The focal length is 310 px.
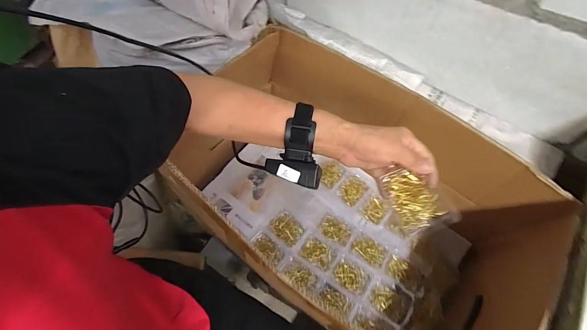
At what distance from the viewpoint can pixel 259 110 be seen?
0.360 metres

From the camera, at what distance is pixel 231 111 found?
1.154ft

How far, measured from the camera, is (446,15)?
0.510 metres

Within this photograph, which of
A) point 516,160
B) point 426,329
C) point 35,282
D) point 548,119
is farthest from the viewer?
point 426,329

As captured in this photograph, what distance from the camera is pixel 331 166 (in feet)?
2.509

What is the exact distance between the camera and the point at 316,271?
25.70 inches

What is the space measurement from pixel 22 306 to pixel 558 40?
65.5 centimetres

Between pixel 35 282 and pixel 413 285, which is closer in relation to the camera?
pixel 35 282

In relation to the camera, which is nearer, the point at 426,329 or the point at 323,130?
the point at 323,130

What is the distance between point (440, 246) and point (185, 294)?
20.85 inches

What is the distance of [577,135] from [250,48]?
58.5 centimetres

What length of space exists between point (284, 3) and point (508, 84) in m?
0.470

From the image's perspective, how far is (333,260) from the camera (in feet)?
2.183

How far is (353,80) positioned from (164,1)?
0.369m

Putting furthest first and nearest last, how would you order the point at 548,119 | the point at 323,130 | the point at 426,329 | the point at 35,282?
the point at 426,329
the point at 548,119
the point at 323,130
the point at 35,282

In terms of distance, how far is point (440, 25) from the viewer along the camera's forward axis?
0.528 metres

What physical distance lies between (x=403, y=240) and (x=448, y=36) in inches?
16.66

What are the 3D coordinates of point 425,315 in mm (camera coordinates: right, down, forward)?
(269, 306, 635)

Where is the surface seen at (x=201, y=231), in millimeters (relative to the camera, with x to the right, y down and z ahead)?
(-312, 223, 1053)

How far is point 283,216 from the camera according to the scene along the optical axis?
0.701 m

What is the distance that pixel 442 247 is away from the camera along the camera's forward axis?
68.2 centimetres

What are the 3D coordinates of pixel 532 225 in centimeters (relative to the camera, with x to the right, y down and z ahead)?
(43.4, 11.0, 56.6)

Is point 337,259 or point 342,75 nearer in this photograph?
point 342,75
